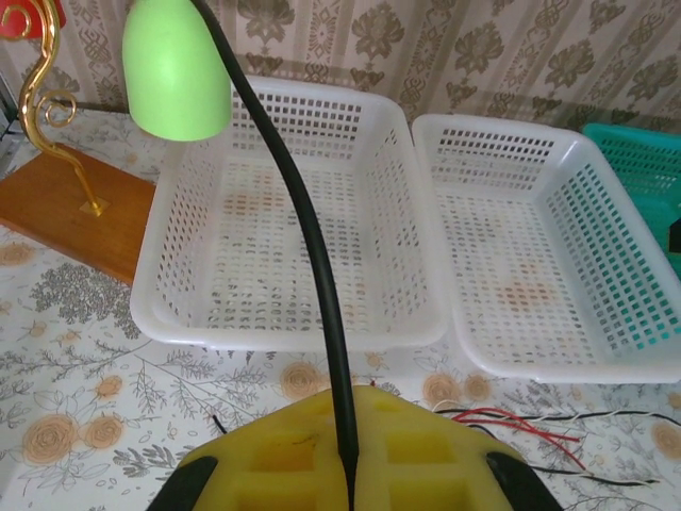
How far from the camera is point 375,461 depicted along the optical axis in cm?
6.2

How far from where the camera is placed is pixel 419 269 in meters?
0.395

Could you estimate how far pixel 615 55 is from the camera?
573 mm

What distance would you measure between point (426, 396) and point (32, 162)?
1.700 ft

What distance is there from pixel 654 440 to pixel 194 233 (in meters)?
0.547

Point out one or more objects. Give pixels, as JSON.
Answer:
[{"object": "black cable", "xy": [309, 224]}]

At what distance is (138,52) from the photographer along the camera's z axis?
290 mm

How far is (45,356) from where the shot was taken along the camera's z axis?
1.244 ft

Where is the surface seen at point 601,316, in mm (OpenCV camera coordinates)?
(310, 73, 494)

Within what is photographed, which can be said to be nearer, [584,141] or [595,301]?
[595,301]

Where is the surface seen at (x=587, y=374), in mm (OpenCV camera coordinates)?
(208, 101, 351)

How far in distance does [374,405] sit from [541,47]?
628mm

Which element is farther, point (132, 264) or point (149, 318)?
point (132, 264)

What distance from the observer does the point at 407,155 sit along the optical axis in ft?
1.560

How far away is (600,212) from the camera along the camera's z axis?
0.519 m

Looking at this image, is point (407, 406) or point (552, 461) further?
point (552, 461)

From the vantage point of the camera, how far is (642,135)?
0.610 metres
